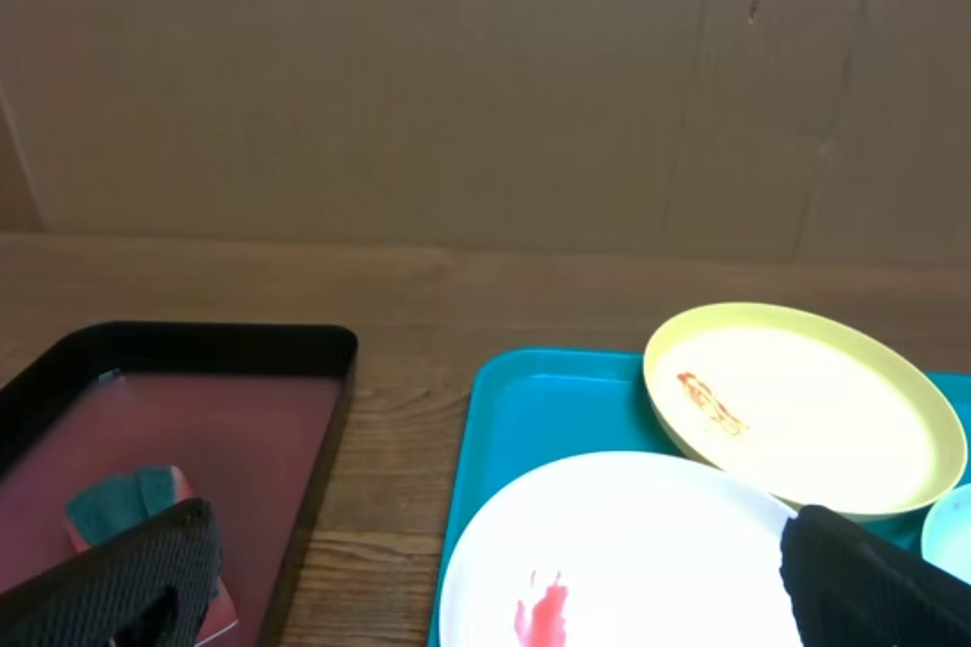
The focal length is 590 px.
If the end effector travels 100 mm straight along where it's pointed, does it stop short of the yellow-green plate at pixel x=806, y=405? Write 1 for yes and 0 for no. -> 1
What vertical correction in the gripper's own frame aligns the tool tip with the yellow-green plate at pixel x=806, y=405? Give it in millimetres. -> down 145 mm
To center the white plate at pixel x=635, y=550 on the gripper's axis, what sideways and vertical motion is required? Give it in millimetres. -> right 65 mm, then down 152 mm
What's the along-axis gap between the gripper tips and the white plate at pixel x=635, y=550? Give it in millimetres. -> 137 mm
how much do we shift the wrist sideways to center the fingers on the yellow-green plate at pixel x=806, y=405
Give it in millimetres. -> right 201 mm
